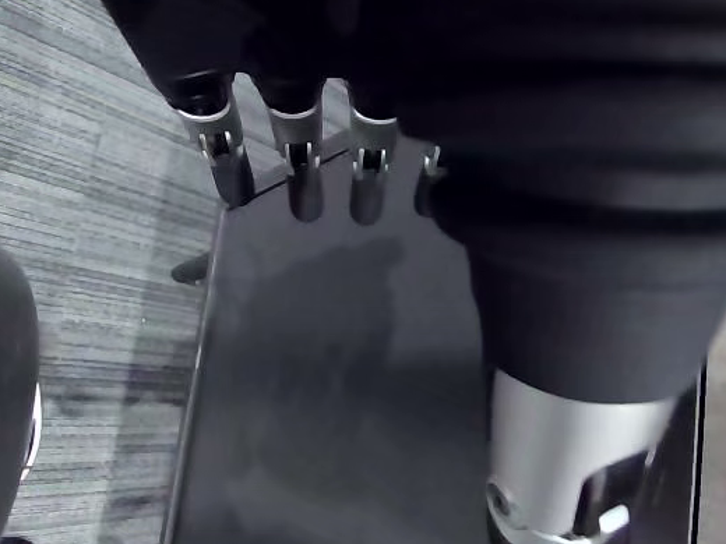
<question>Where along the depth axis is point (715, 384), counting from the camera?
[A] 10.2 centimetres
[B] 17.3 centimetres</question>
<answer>A</answer>
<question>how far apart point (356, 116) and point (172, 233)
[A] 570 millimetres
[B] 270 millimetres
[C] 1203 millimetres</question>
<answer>A</answer>
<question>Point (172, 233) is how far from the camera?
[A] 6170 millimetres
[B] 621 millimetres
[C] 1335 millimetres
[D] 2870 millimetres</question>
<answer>B</answer>
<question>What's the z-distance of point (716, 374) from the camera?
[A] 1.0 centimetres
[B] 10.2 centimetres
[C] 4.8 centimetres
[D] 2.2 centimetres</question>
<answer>B</answer>
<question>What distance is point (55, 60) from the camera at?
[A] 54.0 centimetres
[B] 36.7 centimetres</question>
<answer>A</answer>
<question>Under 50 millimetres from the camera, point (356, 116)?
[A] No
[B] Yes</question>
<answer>A</answer>
